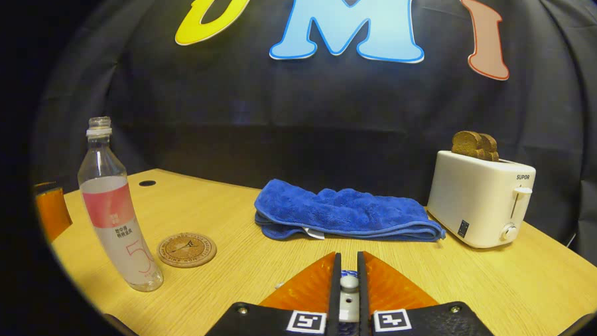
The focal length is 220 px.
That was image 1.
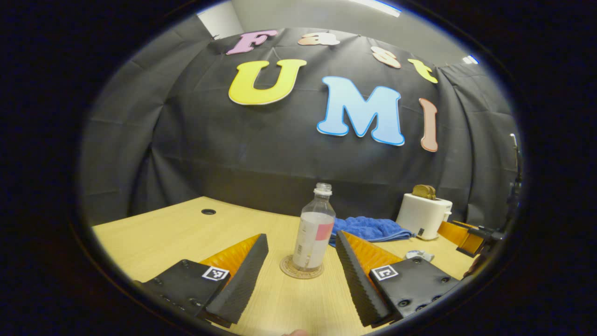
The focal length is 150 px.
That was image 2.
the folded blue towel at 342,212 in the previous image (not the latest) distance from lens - 324 mm
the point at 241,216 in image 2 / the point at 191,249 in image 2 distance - 264 mm
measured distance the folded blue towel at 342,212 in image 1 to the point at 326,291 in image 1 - 239 mm
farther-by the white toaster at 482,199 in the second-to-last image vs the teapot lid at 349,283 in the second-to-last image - 113 mm
